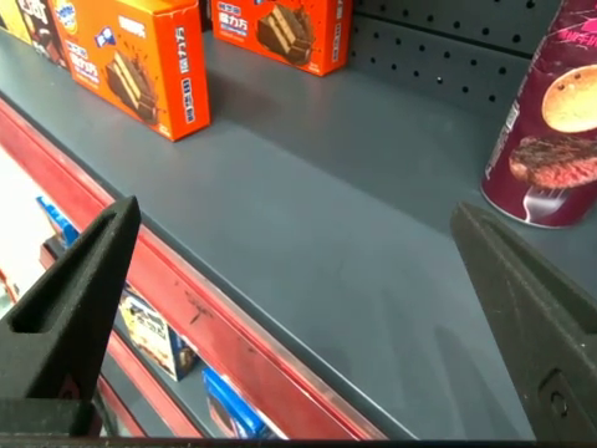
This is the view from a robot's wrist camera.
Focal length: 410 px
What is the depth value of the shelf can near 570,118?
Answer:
Maybe 10.2 inches.
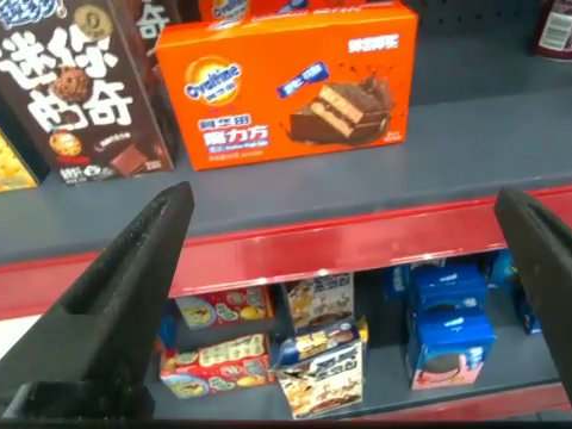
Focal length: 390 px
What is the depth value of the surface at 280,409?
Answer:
Maybe 22.7 inches.
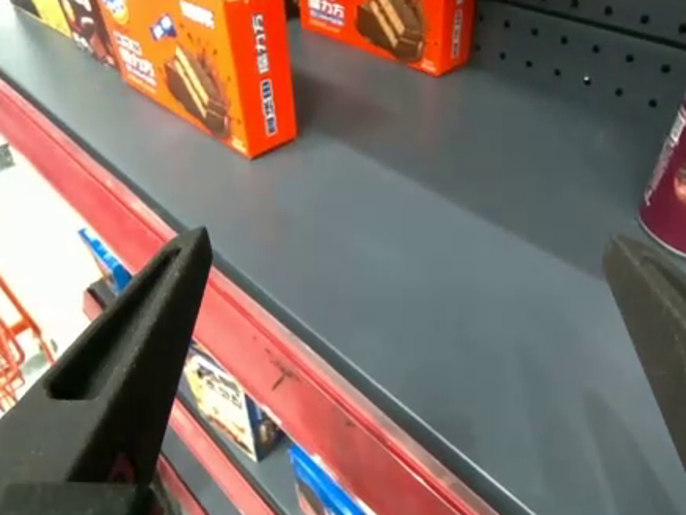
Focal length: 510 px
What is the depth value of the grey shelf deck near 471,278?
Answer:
Maybe 11.0 inches.
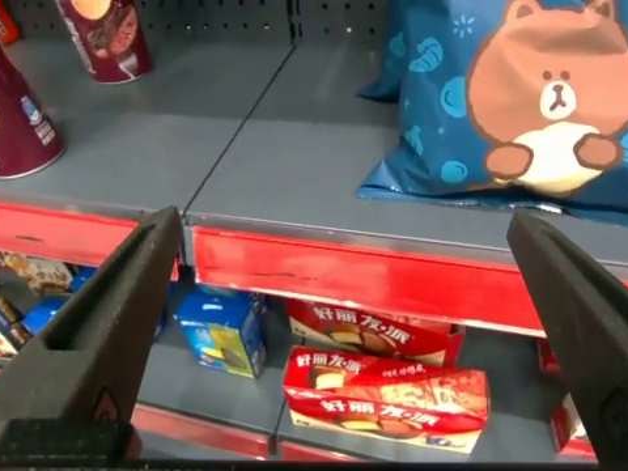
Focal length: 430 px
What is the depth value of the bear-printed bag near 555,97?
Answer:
Maybe 9.1 inches.
